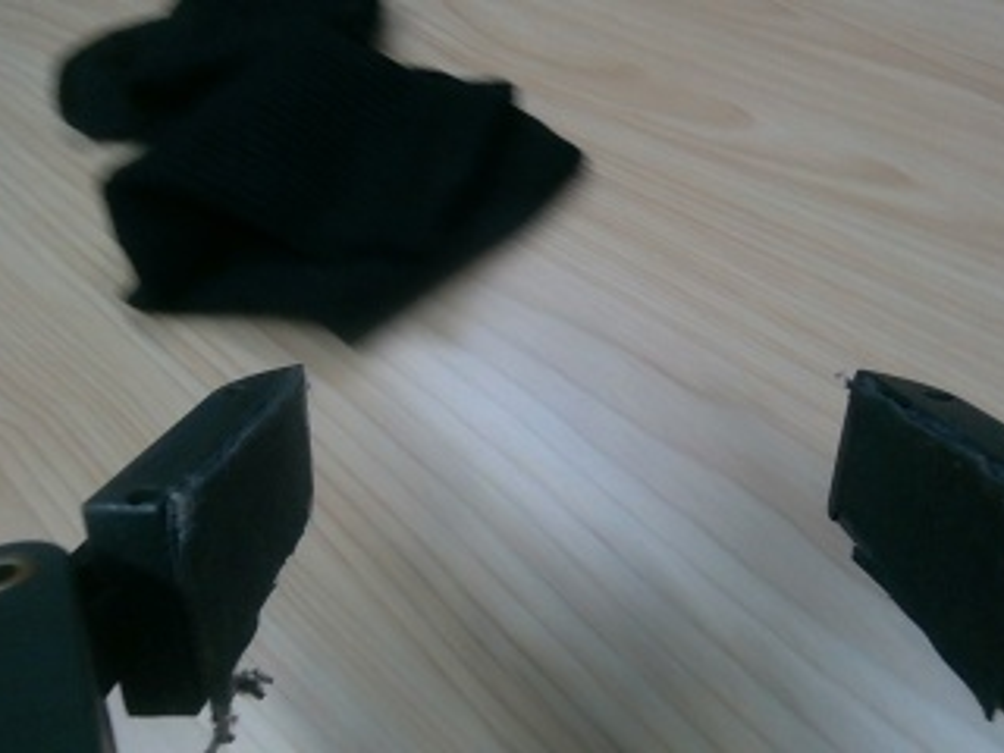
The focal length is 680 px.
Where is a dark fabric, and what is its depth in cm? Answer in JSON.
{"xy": [337, 170], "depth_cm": 18.4}
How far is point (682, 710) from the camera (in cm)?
12.0
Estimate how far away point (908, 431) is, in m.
0.081
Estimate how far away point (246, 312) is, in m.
0.183
